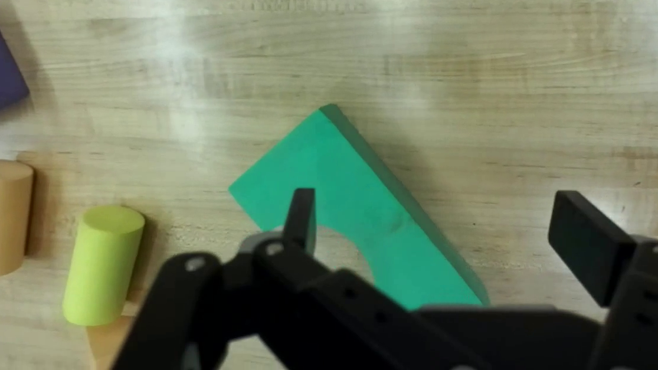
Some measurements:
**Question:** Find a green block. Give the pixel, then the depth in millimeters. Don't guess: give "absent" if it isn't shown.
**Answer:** (355, 182), 243 millimetres

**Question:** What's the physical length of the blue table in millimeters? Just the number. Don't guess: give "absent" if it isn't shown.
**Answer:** absent

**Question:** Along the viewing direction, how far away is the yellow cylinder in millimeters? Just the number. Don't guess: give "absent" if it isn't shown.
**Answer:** 291

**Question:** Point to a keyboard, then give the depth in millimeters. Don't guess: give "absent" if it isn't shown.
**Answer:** absent

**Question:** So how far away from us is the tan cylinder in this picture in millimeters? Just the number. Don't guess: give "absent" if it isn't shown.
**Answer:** 304

